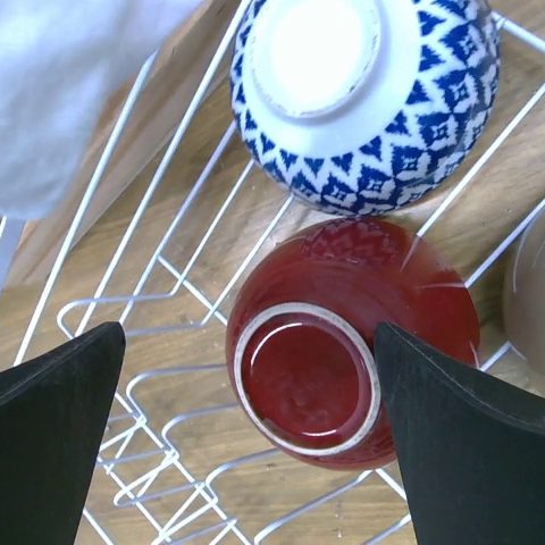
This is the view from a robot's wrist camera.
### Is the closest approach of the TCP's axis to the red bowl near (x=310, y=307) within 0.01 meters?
no

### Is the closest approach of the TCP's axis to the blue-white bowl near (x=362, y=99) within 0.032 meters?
no

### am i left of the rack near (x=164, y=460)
no

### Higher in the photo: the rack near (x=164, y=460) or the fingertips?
the fingertips

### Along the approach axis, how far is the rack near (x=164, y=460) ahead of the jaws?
about 25 millimeters

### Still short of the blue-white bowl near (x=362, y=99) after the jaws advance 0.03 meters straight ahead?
yes

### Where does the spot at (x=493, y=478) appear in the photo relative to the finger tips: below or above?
below

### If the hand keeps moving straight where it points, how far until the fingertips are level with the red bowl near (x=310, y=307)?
about 14 millimeters

